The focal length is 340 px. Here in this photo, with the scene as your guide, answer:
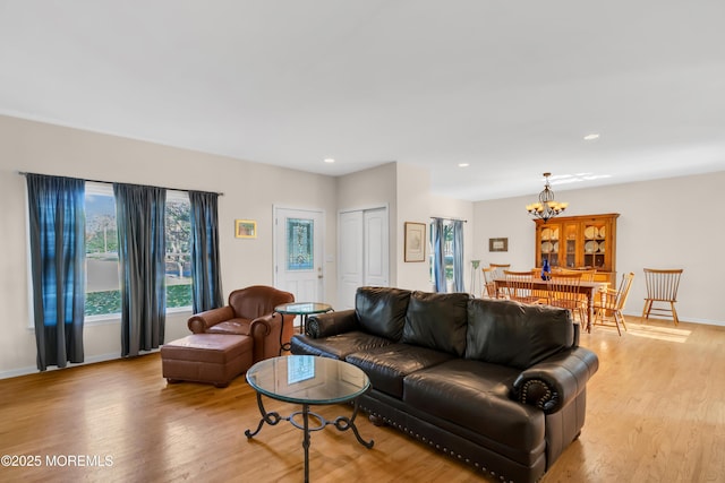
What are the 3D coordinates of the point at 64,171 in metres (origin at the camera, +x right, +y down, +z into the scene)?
(-3.22, -0.76, 3.70)

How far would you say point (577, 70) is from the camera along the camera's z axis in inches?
96.6

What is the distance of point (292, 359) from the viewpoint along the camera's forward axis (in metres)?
2.55

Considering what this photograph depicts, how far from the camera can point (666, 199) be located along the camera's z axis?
20.3ft

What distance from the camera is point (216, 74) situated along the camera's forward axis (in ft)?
8.32

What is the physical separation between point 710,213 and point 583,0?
20.5ft

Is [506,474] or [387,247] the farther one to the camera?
[387,247]

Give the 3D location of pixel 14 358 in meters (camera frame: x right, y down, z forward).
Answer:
(-3.54, 1.19, 3.49)

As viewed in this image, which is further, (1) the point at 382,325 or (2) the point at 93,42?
(1) the point at 382,325

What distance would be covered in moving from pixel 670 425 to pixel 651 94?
2602 mm

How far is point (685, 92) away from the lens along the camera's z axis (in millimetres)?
2756

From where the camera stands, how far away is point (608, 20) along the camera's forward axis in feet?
6.28

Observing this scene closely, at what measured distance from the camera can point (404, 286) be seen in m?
5.17

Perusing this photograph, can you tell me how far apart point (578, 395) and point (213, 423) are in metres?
2.63

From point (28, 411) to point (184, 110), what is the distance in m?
2.83

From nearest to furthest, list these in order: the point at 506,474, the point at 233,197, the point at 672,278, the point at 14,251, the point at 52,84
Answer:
the point at 506,474 < the point at 52,84 < the point at 14,251 < the point at 233,197 < the point at 672,278

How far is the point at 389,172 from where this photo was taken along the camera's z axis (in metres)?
5.14

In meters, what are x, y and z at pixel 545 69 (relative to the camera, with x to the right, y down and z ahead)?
(1.30, -1.23, 2.45)

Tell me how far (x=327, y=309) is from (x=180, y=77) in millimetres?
2416

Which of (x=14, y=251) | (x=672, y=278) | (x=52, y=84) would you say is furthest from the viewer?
(x=672, y=278)

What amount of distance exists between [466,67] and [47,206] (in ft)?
14.0

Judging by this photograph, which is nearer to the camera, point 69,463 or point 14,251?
point 69,463

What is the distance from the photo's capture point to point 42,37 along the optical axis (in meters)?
2.12
